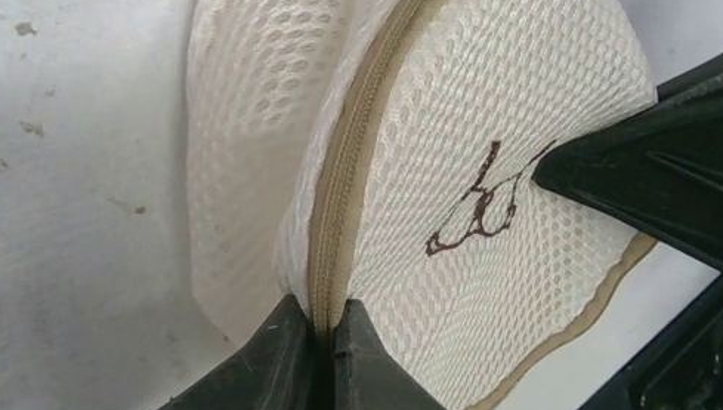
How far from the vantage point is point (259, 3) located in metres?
0.169

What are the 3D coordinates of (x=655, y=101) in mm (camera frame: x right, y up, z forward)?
(96, 34, 211)

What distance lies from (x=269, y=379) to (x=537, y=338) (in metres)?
0.147

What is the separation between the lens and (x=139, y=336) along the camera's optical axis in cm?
17.0

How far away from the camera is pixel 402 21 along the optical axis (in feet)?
0.422

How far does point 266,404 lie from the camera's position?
0.083 m

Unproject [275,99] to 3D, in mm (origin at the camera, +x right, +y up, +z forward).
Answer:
(-22, 26, 162)

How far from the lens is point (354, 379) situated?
0.092 metres

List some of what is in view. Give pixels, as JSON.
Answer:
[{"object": "tan woven zipper band", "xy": [346, 170]}]

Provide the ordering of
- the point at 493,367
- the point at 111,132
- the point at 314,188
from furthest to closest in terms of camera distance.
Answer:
the point at 493,367, the point at 111,132, the point at 314,188

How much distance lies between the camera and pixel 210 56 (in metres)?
0.170

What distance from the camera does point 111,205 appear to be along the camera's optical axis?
6.39 inches

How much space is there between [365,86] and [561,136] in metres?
0.100

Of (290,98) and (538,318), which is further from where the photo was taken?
(538,318)

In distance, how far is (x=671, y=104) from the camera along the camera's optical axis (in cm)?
20.3

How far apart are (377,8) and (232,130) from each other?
0.052 m

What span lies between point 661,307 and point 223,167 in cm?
29.3

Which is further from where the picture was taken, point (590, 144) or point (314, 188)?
point (590, 144)
